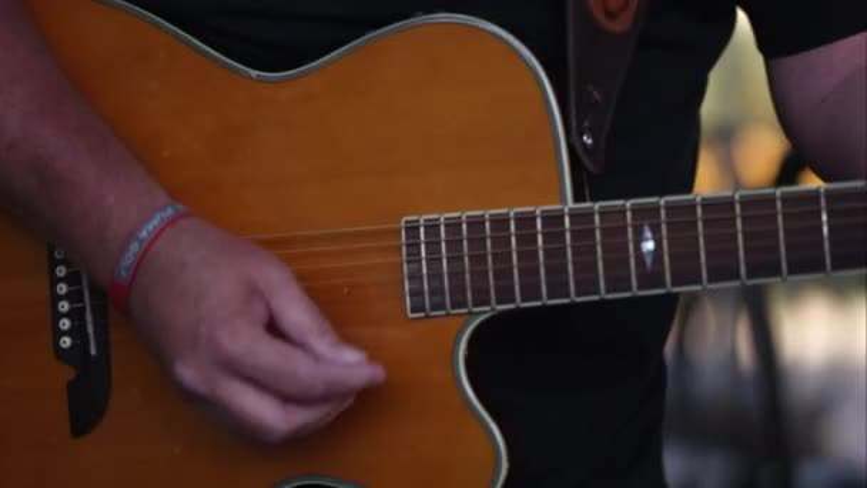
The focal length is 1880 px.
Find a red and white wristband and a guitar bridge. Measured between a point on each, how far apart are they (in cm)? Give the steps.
Red and white wristband: at (140, 251), depth: about 103.1 cm
Guitar bridge: at (80, 341), depth: about 108.4 cm
Difference across the image: about 6.7 cm
Depth difference = 108.4 - 103.1 = 5.3 cm
Distance = sqrt(difference across the image^2 + depth difference^2) = sqrt(6.7^2 + 5.3^2) = 8.5 cm
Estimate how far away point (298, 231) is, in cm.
105.5
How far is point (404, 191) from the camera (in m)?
1.037
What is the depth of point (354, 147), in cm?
104.9
